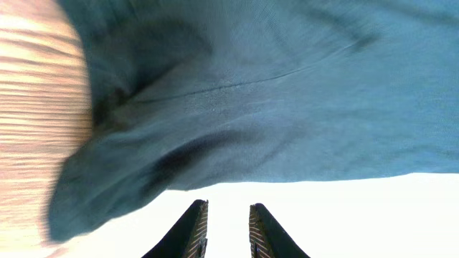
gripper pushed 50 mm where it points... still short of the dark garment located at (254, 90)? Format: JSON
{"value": true}
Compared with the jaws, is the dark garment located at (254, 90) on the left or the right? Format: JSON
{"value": "right"}
